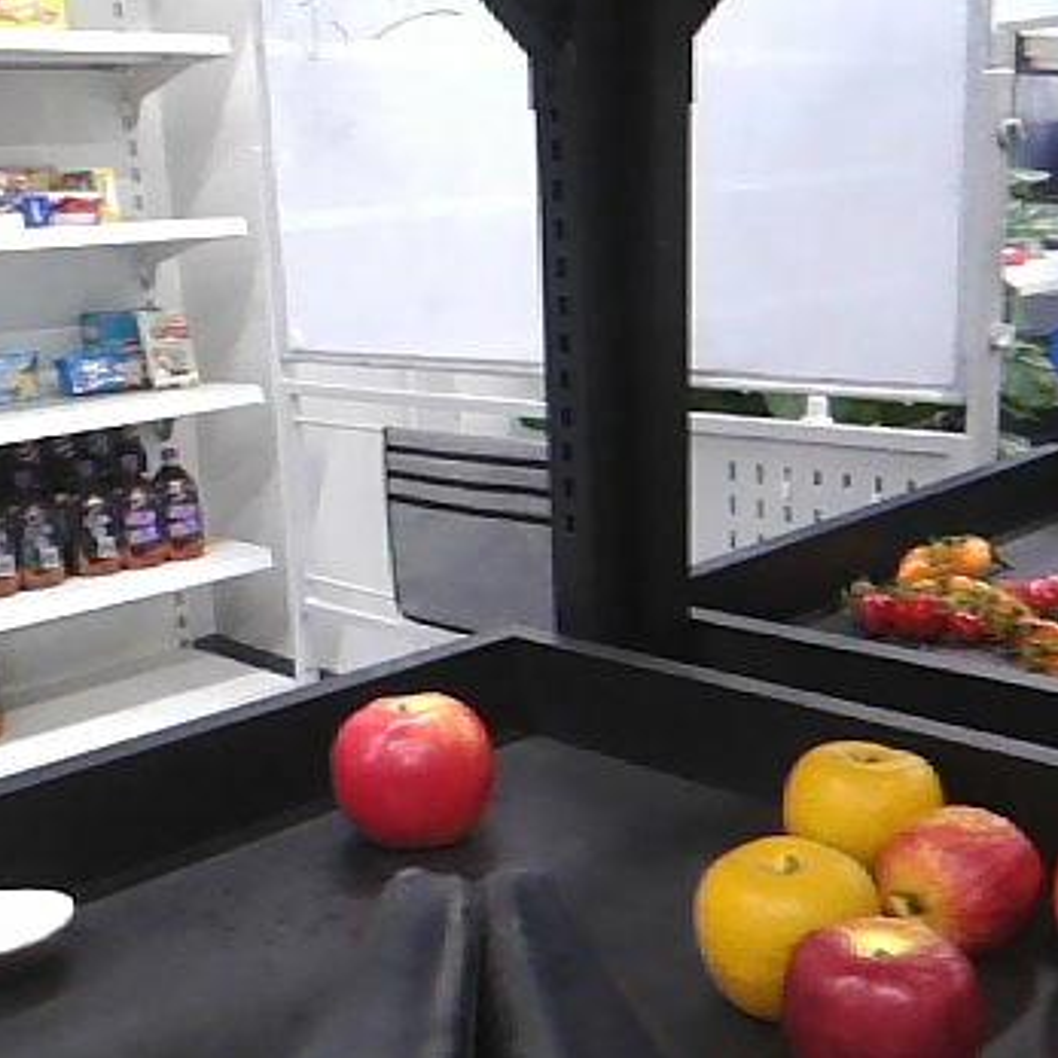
Question: Jaw opening for the lone apple? Reply in plain English.
Answer: Something like 3.6 inches.

Question: distance from camera to the packed fruit? Reply in plain English.
Answer: 28.2 inches or so.

Question: how far apart the packed fruit and the lone apple
Reply in plain English.
Answer: roughly 11.4 inches

